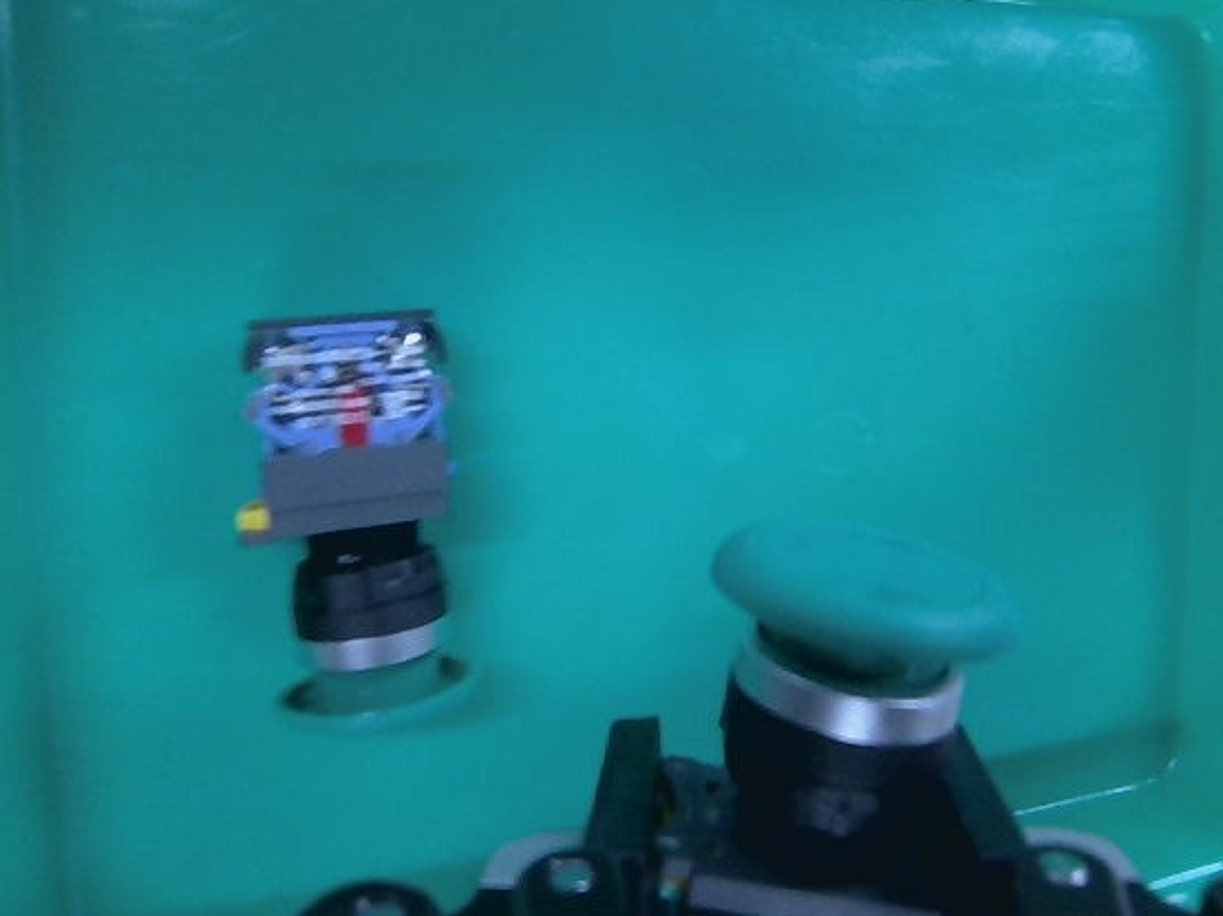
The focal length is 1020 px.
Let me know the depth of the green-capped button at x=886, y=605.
0.127 m
